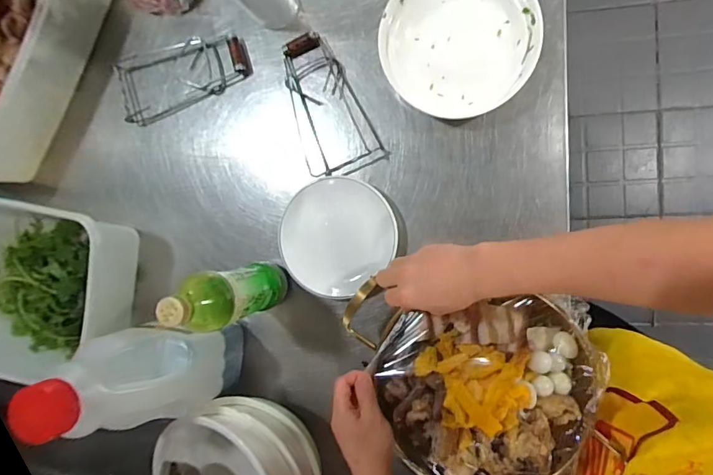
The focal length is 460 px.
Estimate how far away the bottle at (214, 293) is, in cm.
54.9
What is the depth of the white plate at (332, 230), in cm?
62.4
